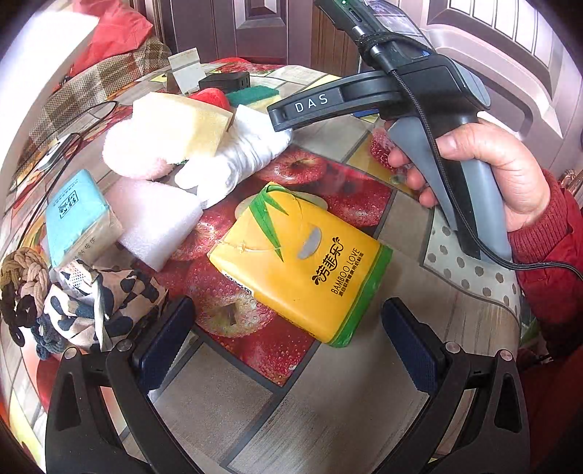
**Question:** Between the claim that the white foam block located at (157, 219) is further left than the yellow tissue pack and the claim that the yellow tissue pack is further left than the white foam block located at (157, 219), which is correct, the second claim or the first claim?
**Answer:** The first claim

**Question:** Dragging the mouse pointer from the yellow tissue pack to the white foam block located at (157, 219) in this image, which way would it move, right or left?
**Answer:** Left

